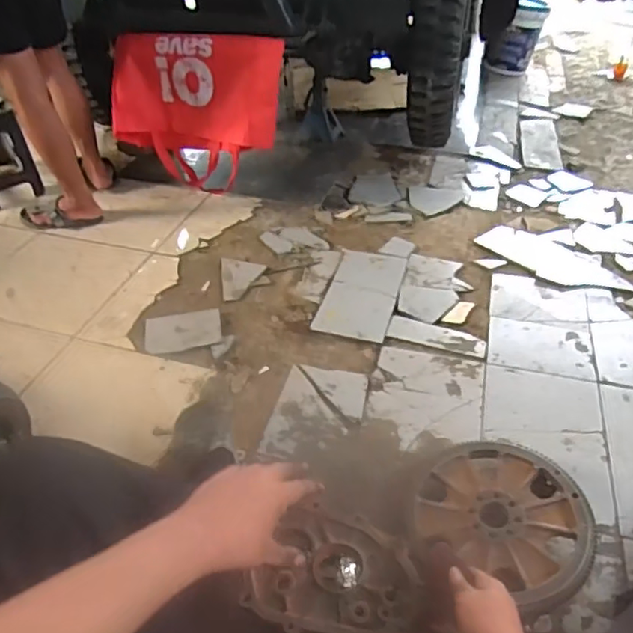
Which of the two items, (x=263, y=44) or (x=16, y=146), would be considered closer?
(x=263, y=44)

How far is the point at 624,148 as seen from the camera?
85.30 inches

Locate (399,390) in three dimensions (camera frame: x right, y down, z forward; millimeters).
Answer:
(181, 161, 1284)

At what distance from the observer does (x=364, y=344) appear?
1.391 m

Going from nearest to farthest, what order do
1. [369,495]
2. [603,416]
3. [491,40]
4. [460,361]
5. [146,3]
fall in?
[369,495] < [603,416] < [460,361] < [146,3] < [491,40]

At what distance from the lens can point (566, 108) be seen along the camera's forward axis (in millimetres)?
2382

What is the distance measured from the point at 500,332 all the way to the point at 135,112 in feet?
3.696

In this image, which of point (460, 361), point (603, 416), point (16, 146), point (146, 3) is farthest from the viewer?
point (16, 146)

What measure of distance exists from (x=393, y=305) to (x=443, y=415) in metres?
0.368

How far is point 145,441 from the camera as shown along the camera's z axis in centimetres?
117.0

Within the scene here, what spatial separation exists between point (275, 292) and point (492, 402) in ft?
1.983

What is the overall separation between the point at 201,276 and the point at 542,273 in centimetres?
92.1

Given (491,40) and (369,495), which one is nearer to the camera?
(369,495)

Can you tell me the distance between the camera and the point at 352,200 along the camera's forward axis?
187.5cm

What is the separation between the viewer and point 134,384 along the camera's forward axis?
1279 mm

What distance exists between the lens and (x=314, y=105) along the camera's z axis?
2039 mm

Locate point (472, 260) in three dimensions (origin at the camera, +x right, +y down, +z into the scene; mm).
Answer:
(443, -160, 1669)

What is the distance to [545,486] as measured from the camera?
1009 mm

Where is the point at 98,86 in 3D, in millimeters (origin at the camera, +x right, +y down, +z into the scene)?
(-669, -705, 1803)

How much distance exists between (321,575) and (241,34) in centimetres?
127.1

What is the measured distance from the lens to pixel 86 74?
178.9 centimetres

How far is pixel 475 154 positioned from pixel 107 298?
137.8cm

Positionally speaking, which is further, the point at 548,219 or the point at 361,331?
the point at 548,219
